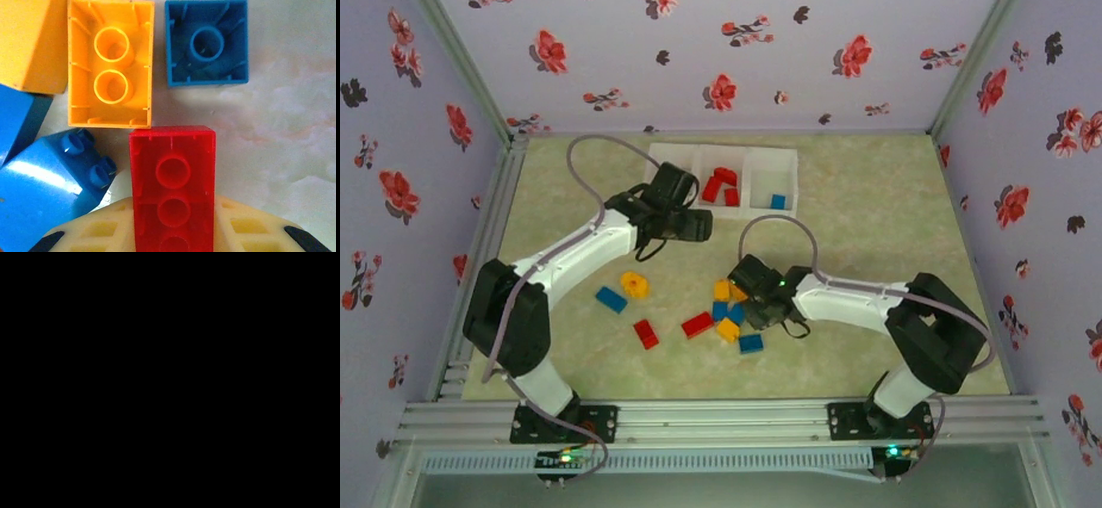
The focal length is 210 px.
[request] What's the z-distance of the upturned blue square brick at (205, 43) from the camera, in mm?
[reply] About 88 millimetres.
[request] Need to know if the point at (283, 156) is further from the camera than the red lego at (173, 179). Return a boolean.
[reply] True
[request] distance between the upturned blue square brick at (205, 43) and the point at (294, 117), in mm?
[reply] About 62 millimetres.
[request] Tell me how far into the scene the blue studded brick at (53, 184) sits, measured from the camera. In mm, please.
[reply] About 75 millimetres.
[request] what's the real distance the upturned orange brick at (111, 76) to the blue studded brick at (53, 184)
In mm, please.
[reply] About 49 millimetres.
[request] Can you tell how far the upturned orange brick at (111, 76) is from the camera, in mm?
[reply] About 89 millimetres.
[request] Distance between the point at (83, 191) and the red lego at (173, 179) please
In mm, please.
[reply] About 33 millimetres.
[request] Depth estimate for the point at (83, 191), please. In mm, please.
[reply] About 74 millimetres.
